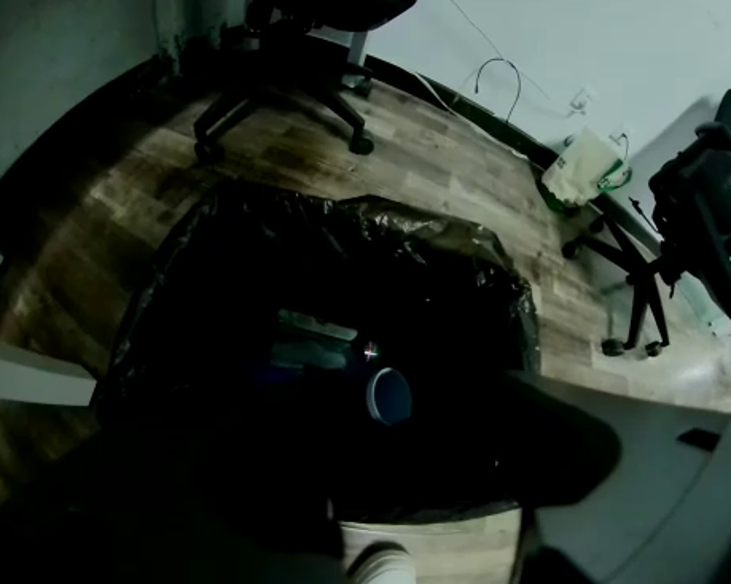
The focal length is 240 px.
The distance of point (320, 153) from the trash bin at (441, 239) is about 54.6 cm.
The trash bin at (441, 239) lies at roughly 16.7 cm from the camera.
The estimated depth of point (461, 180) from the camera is 65.1 cm.
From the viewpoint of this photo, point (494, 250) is 16.6 cm away.
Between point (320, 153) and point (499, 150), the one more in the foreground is point (320, 153).
